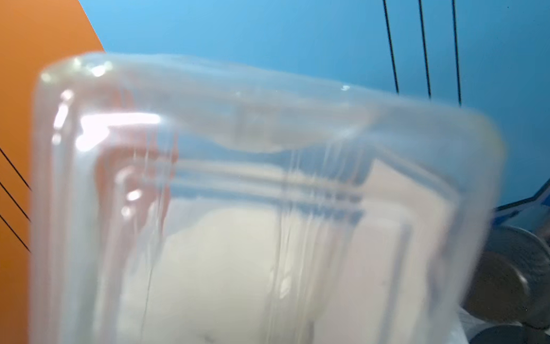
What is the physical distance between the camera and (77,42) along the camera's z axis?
379 mm

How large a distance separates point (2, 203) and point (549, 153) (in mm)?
791

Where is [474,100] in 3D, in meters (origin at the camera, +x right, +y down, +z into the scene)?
(0.247, -0.090, 0.520)

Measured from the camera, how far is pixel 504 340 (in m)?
0.483

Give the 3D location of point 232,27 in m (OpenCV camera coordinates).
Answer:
(-0.053, -0.160, 0.408)

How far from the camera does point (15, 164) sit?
444 millimetres

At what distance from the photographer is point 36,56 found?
1.237ft

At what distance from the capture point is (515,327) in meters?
0.492

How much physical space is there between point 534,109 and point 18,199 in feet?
2.376

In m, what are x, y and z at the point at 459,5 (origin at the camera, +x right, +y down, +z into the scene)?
(0.201, -0.180, 0.447)

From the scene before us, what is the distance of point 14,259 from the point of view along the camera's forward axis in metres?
0.531

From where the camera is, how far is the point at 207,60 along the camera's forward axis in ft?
1.384

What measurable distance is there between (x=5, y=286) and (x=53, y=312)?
0.673m

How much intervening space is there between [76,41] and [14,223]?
1.004 feet

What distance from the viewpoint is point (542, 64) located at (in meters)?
0.508

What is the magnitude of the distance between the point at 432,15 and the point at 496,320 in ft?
1.123

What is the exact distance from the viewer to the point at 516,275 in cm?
20.5

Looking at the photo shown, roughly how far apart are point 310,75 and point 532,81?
10.97 inches
